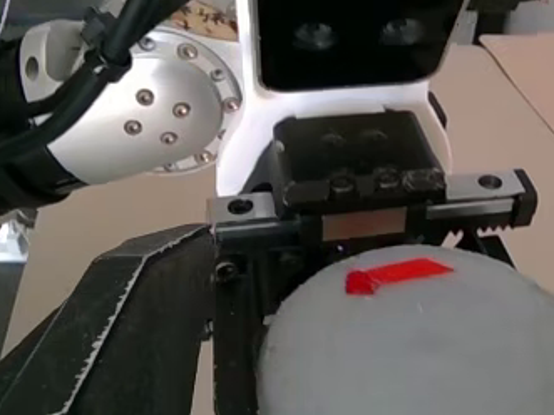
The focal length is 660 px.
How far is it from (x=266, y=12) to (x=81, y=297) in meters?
0.07

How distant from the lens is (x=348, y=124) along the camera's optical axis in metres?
0.15

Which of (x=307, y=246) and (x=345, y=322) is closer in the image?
(x=345, y=322)

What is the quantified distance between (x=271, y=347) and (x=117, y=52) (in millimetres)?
84

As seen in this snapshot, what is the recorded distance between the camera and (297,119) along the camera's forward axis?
15.3 centimetres

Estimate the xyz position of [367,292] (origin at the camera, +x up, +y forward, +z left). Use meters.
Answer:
(-0.013, 0.100, -0.014)

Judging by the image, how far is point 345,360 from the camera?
90 millimetres

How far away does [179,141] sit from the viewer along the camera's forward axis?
22.8 centimetres

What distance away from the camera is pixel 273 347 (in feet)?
0.30

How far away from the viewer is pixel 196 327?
100 millimetres

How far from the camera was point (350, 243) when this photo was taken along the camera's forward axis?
14.5 centimetres

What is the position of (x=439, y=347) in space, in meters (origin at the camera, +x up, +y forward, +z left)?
(-0.019, 0.090, -0.023)

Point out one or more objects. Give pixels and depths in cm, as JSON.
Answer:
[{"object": "lid", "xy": [430, 387], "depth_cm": 8.5}]

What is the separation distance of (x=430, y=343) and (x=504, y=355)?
0.40 inches

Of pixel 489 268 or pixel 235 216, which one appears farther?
pixel 235 216

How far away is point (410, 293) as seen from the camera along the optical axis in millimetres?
99

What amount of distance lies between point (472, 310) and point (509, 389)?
0.01 m

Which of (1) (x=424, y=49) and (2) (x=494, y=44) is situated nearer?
(1) (x=424, y=49)
